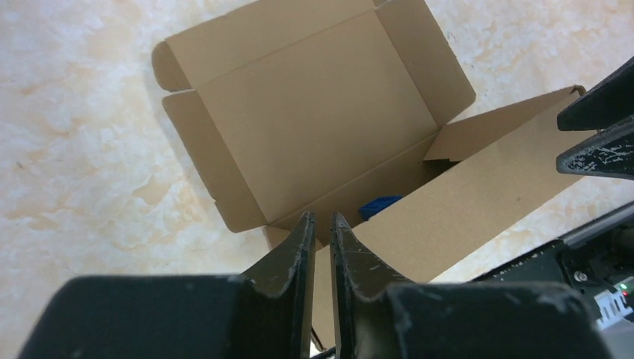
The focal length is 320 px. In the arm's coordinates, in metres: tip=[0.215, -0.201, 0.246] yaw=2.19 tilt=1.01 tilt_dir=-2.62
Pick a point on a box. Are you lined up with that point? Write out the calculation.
Box: at (320, 86)
Going straight down, the gripper lands at: (291, 222)
Error right in the image ≈ 0.033 m
Error up in the image ≈ 0.167 m
Image right, in the arm's axes = (cos(yaw), sin(yaw)) = (cos(2.19), sin(2.19)) = (-0.580, 0.814)
Image up, in the arm's axes = (-sin(yaw), cos(yaw)) = (-0.814, -0.580)
Move = error right * image right + error up * image up = 0.033 * (-0.580, 0.814) + 0.167 * (-0.814, -0.580) = (-0.155, -0.070) m
Target = tip + move = (0.215, -0.201) + (-0.155, -0.070) = (0.060, -0.271) m
Distance to move = sqrt((-0.155)^2 + (-0.070)^2) = 0.170 m
Lined up (within 0.02 m)? 0.170 >= 0.02, so no
